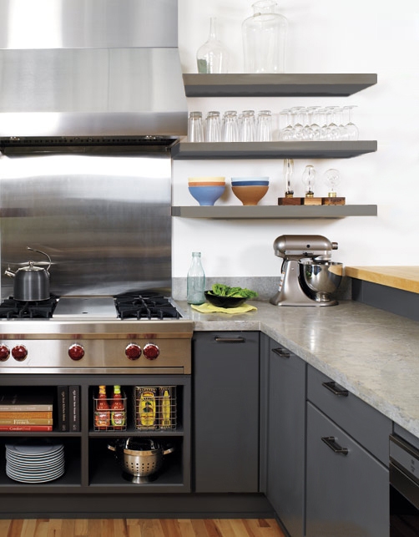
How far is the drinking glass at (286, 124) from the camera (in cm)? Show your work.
Endpoints: (285, 109), (286, 140)
Actual span ≈ 15.6 cm
Span in pixels = √((286 − 285)² + (140 − 109)²) = 31 px
Focal length ≈ 660 px
Distance from the camera = focal length × actual span ÷ span in pixels = 660 × 15.6 ÷ 31 = 332.1 cm
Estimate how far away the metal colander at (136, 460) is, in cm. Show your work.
Endpoints: (107, 448), (174, 448)
Actual span ≈ 29.6 cm
Span in pixels = 174 − 107 = 67 px
Distance from the camera = focal length × actual span ÷ span in pixels = 660 × 29.6 ÷ 67 = 291.6 cm
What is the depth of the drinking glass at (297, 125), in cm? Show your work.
Endpoints: (297, 106), (297, 140)
Actual span ≈ 16.9 cm
Span in pixels = 140 − 106 = 34 px
Distance from the camera = focal length × actual span ÷ span in pixels = 660 × 16.9 ÷ 34 = 328.1 cm
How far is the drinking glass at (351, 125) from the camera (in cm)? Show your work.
Endpoints: (348, 105), (352, 140)
Actual span ≈ 17.4 cm
Span in pixels = √((352 − 348)² + (140 − 105)²) = 35 px
Distance from the camera = focal length × actual span ÷ span in pixels = 660 × 17.4 ÷ 35 = 328.1 cm
